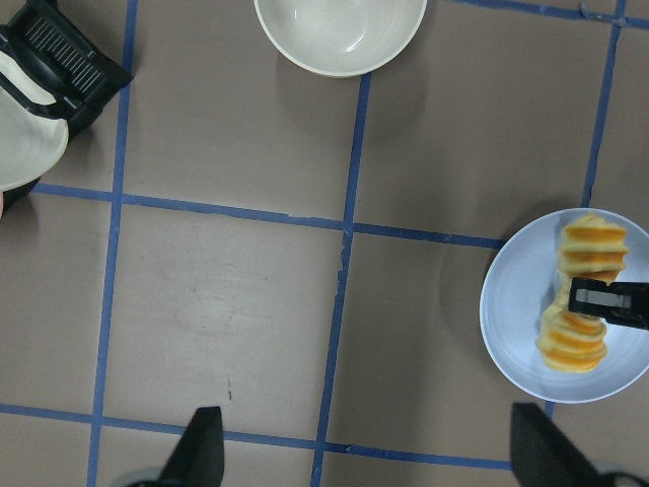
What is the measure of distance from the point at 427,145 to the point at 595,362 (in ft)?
0.885

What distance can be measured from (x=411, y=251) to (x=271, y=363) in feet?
0.625

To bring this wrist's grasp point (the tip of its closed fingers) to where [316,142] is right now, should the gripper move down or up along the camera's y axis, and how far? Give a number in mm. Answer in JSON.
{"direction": "up", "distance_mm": 163}

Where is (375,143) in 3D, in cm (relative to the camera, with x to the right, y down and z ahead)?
(5.0, -10.4, 48.2)

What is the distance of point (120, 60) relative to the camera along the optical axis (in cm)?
47.3

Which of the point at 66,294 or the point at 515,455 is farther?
the point at 66,294

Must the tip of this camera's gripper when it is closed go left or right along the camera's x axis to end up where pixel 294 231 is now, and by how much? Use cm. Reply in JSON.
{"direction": "left", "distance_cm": 4.6}

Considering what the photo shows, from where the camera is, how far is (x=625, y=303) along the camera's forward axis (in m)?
0.348

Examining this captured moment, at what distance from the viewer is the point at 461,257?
0.494 metres

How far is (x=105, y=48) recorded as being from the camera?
47.2 centimetres

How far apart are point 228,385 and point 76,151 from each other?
0.947 feet

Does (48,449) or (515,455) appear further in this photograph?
(48,449)

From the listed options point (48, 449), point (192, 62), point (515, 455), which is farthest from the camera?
point (48, 449)

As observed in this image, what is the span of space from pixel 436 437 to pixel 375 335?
5.20 inches

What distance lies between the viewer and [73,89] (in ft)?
1.510

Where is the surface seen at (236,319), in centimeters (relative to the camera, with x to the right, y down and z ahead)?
(-9.6, 7.8, 49.7)

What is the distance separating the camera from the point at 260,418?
50.6 cm

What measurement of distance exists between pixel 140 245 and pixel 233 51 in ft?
0.721

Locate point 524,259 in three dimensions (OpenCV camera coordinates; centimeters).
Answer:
(20.6, 1.4, 49.1)

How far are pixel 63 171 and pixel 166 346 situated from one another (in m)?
0.209

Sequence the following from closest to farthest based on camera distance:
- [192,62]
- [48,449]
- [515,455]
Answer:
[515,455] < [192,62] < [48,449]

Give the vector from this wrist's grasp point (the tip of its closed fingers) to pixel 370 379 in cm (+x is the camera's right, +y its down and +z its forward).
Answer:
(3.4, 8.7, 34.4)

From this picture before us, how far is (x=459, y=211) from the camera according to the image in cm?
49.0

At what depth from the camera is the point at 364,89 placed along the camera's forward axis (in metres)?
0.477

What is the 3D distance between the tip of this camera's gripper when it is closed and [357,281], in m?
0.336

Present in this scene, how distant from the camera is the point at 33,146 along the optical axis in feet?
1.466
